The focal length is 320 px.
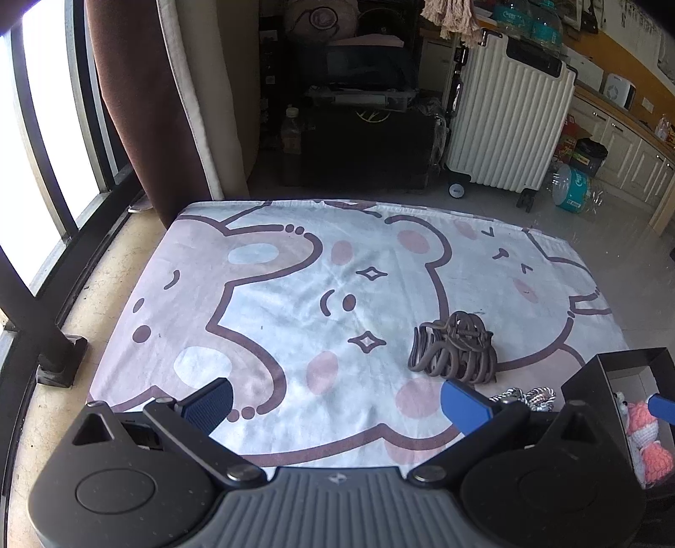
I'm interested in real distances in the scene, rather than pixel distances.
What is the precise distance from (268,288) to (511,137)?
0.83 meters

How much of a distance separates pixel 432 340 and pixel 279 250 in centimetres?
22.4

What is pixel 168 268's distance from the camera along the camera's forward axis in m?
0.37

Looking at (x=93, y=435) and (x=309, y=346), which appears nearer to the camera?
(x=93, y=435)

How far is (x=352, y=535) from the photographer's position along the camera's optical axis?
0.139 feet

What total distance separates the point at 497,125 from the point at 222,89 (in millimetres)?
732

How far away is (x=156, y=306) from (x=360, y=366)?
0.814 feet

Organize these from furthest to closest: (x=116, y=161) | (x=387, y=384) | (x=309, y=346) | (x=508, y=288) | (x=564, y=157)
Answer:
(x=564, y=157) > (x=116, y=161) > (x=508, y=288) > (x=309, y=346) > (x=387, y=384)

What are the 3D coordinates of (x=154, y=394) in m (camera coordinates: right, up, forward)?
(-0.179, -0.085, 0.264)

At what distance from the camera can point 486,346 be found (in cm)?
26.3

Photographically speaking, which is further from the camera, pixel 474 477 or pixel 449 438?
pixel 449 438

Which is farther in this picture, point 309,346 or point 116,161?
point 116,161

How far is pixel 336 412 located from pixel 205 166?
383 mm

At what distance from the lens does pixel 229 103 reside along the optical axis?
0.36 m

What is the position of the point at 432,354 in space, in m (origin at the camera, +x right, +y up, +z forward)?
(0.087, -0.043, 0.275)

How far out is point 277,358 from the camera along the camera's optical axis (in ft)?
0.97

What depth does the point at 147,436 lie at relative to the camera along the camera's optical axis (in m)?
0.08

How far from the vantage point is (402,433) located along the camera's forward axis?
25.3 centimetres

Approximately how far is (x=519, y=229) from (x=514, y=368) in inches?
11.13

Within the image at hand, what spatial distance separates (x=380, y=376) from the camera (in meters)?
0.29

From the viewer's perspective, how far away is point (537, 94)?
58.3 cm

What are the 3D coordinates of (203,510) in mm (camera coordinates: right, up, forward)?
(-25, -38, 46)

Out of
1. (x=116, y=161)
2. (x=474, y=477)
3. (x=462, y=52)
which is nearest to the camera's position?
(x=474, y=477)
